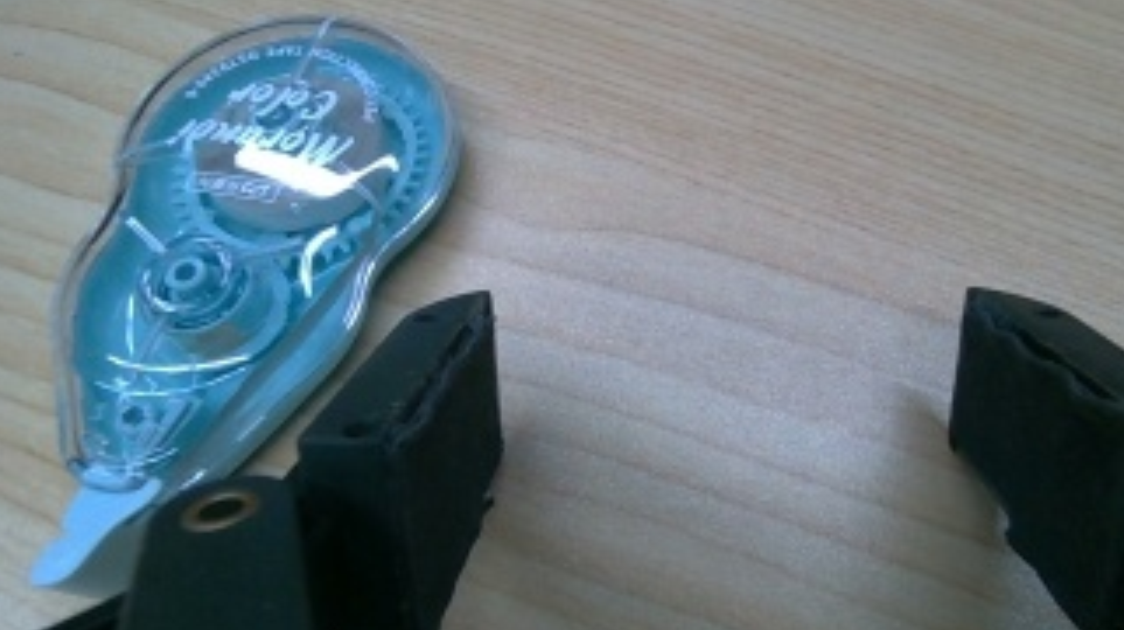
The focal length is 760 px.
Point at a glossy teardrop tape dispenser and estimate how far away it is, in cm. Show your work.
Position in the image: (288, 155)
Opposite edges: (80, 481), (371, 28)
Span in the image = √((371 - 80)² + (481 - 28)²) = 538 px
True span ≈ 8.0 cm
Depth = focal length × true span / span in the image = 760 × 8.0 / 538 = 11.3 cm
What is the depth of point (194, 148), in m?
0.118
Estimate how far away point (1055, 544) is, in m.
0.071
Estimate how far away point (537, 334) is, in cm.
11.7
